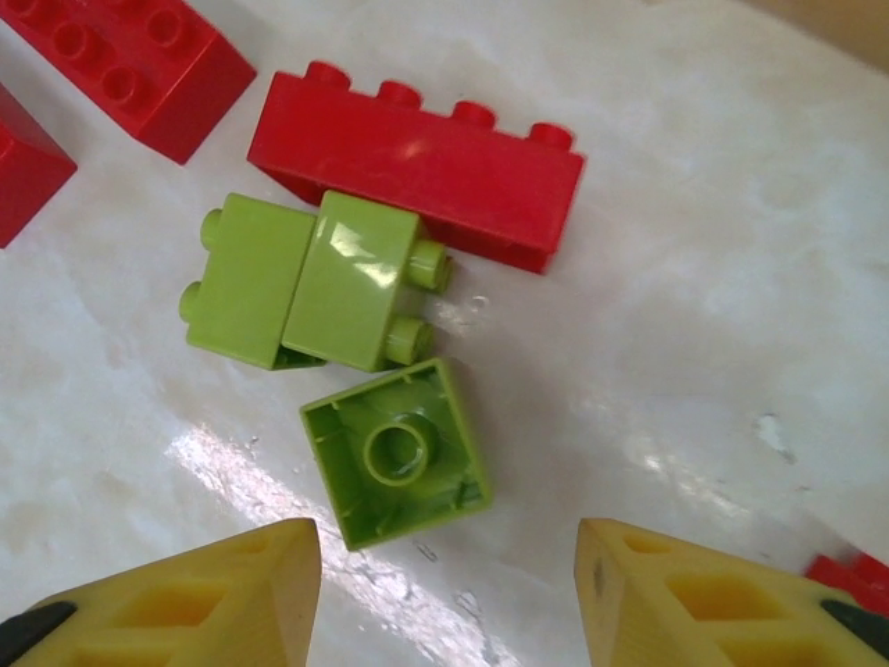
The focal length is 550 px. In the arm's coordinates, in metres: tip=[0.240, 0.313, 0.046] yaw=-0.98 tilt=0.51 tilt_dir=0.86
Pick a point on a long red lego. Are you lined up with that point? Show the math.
Long red lego: pixel (417, 167)
Going straight down, the gripper lands at: (460, 517)
Gap right in the image ≈ -0.007 m
Gap up in the image ≈ 0.069 m
Image right, in the arm's axes = (cos(yaw), sin(yaw)) = (cos(-0.98), sin(-0.98)) = (0.557, -0.830)
Image up, in the arm's axes = (-sin(yaw), cos(yaw)) = (0.830, 0.557)
Move = gap right × image right + gap up × image up = -0.007 × (0.557, -0.830) + 0.069 × (0.830, 0.557) = (0.053, 0.044) m
Target = tip + move = (0.240, 0.313) + (0.053, 0.044) = (0.293, 0.357) m
Length of the move = √(0.053² + 0.044²) = 0.069 m
Lined up (within 0.02 m)? 0.069 ≥ 0.02, so no
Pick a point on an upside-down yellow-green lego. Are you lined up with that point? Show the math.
Upside-down yellow-green lego: pixel (395, 450)
Going straight down, the gripper lands at: (460, 517)
Gap right in the image ≈ -0.017 m
Gap up in the image ≈ 0.011 m
Image right, in the arm's axes = (cos(yaw), sin(yaw)) = (cos(-0.98), sin(-0.98)) = (0.557, -0.830)
Image up, in the arm's axes = (-sin(yaw), cos(yaw)) = (0.830, 0.557)
Move = gap right × image right + gap up × image up = -0.017 × (0.557, -0.830) + 0.011 × (0.830, 0.557) = (0.000, 0.020) m
Target = tip + move = (0.240, 0.313) + (0.000, 0.020) = (0.240, 0.333) m
Length of the move = √(0.000² + 0.020²) = 0.02000 m
Lined up (within 0.02 m)? 0.02000 ≥ 0.02, so no
